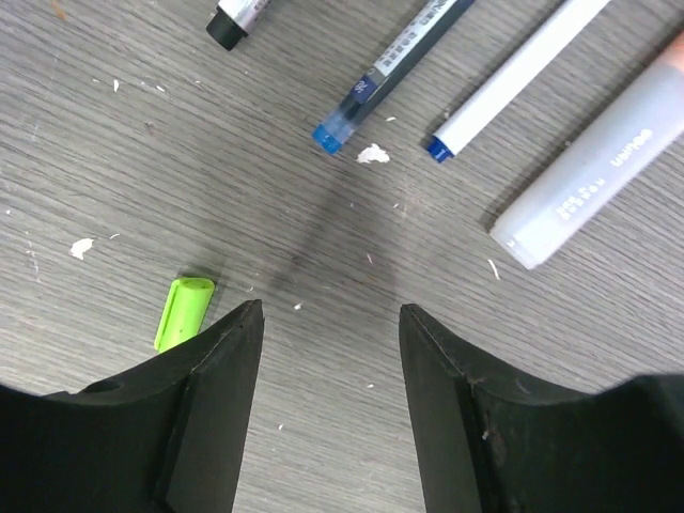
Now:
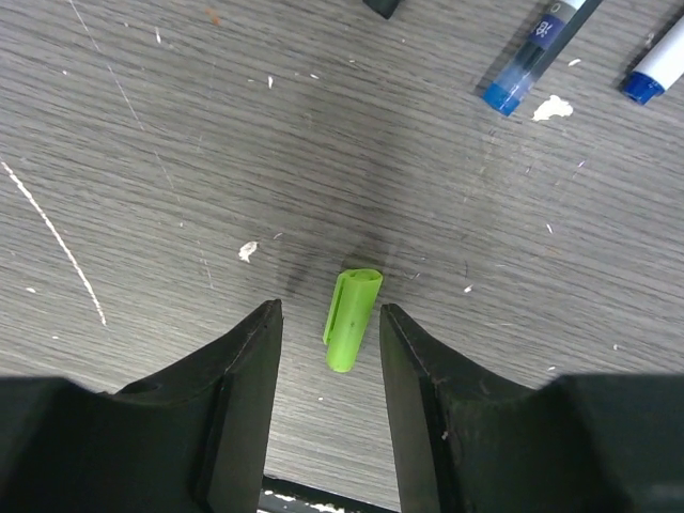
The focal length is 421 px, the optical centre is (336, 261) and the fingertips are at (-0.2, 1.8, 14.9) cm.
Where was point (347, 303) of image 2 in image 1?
[178, 309]
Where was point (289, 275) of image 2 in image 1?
[124, 276]
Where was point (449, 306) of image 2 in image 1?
[280, 321]
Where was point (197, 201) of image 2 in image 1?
[28, 190]
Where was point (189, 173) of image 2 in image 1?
[21, 160]
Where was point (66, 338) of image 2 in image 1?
out of view
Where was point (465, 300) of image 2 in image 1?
[295, 317]
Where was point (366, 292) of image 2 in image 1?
[197, 300]
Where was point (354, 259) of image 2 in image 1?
[191, 267]
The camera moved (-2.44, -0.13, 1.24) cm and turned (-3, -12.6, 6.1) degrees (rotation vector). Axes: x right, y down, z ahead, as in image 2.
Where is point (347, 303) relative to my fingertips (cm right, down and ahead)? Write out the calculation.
Same point in image 1: (178, 309)
Lens distortion: small
Without the rotation = (178, 309) rotated by (3, 12.6, -6.1) degrees = (282, 296)
Disparity in x = 282 - 347 = -65 px
Pixels from centre = 282 - 336 = -54 px
Depth = (focal length * move right - pixels from centre * move ahead) / disparity = (421 * (-2.44) - (-54) * 1.24) / (-65) = (-1027.24 - (-66.96)) / (-65) = -960.28 / (-65) = 14.8 cm
Right of the camera = (x - centre x) * depth / focal length = (347 - 336) * 14.8 / 421 = 0.4 cm
Down from the camera = (y - centre y) * depth / focal length = (303 - 261) * 14.8 / 421 = 1.5 cm
Offset = (right, down, depth) - fingertips = (0.4, 1.5, 14.8) - (-0.2, 1.8, 14.9) = (0.6, -0.3, -0.1) cm
Between the fingers? yes
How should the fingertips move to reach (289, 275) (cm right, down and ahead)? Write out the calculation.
Same point in image 1: (124, 276)
Lens distortion: small
Without the rotation = (124, 276) rotated by (3, 12.6, -6.1) degrees = (232, 270)
Disparity in x = 232 - 289 = -57 px
Pixels from centre = 232 - 336 = -104 px
Depth = (focal length * move right - pixels from centre * move ahead) / disparity = (421 * (-2.44) - (-104) * 1.24) / (-57) = (-1027.24 - (-128.96)) / (-57) = -898.28 / (-57) = 15.8 cm
Right of the camera = (x - centre x) * depth / focal length = (289 - 336) * 15.8 / 421 = -1.8 cm
Down from the camera = (y - centre y) * depth / focal length = (275 - 261) * 15.8 / 421 = 0.5 cm
Offset = (right, down, depth) - fingertips = (-1.8, 0.5, 15.8) - (-0.2, 1.8, 14.9) = (-1.6, -1.3, 0.9) cm
Between the fingers? no
